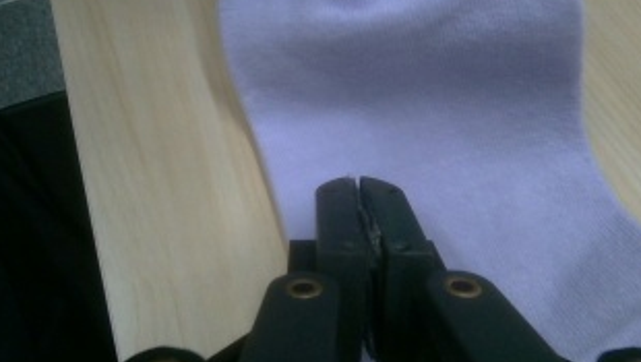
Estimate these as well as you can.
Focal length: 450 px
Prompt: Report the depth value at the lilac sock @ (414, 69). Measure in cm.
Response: 12.7 centimetres

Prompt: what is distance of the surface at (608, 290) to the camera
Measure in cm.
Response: 11.0 centimetres

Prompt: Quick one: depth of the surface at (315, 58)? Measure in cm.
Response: 12.6 centimetres

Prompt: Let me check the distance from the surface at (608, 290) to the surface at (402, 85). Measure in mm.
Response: 74 millimetres

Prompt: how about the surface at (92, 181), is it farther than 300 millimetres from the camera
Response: no

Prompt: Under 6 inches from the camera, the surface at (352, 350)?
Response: yes

